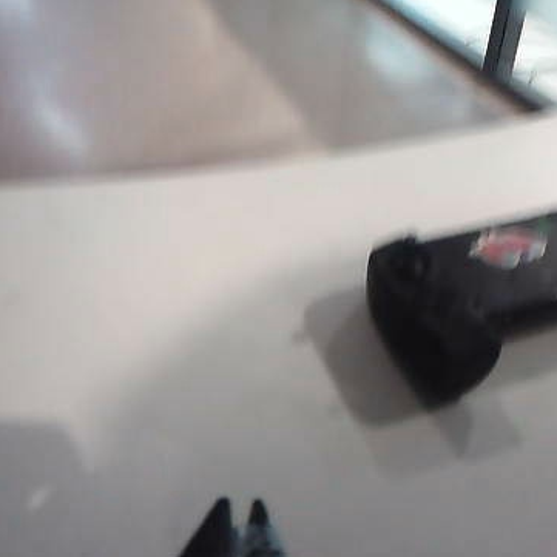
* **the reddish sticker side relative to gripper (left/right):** right
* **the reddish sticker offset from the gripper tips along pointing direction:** 34 centimeters
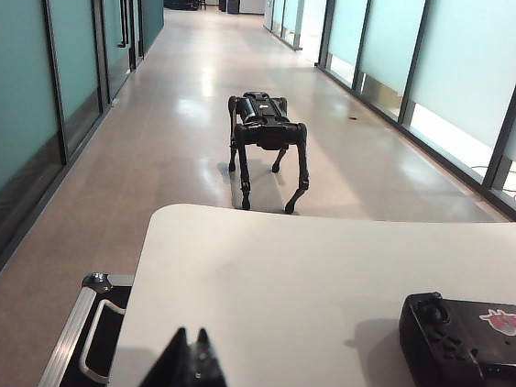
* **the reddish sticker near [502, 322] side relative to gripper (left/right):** right
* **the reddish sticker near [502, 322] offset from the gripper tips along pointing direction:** 22 centimeters
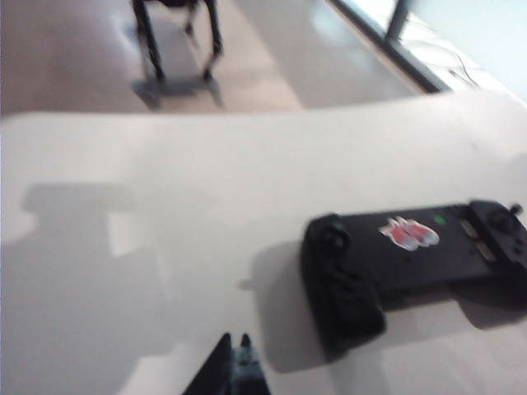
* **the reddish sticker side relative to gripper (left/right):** right
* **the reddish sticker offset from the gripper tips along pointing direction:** 21 centimeters
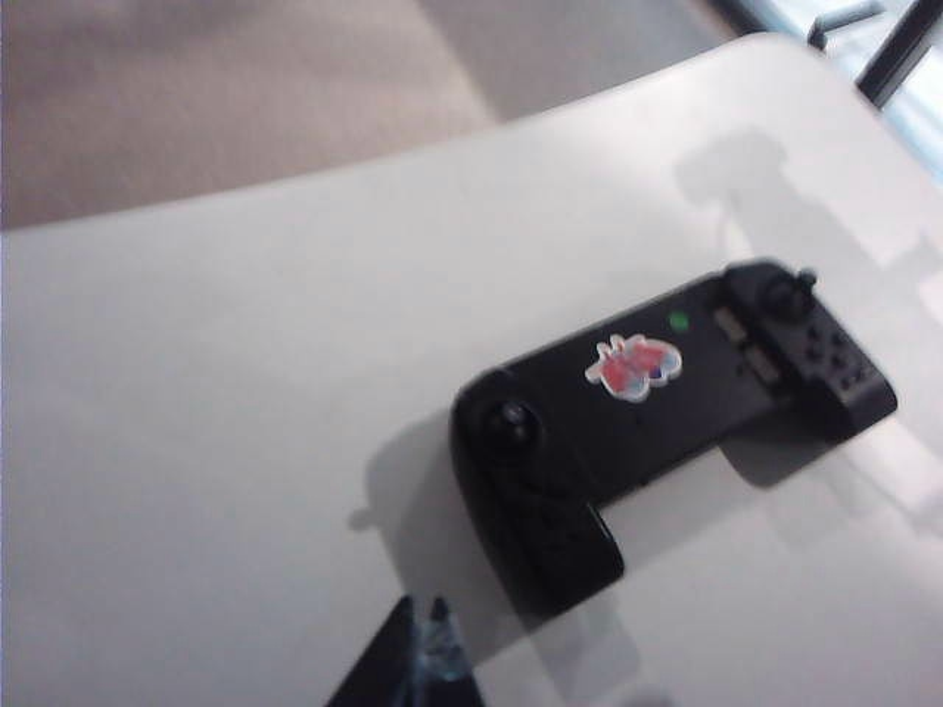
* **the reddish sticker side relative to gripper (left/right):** right
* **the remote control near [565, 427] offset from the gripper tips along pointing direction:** 19 centimeters
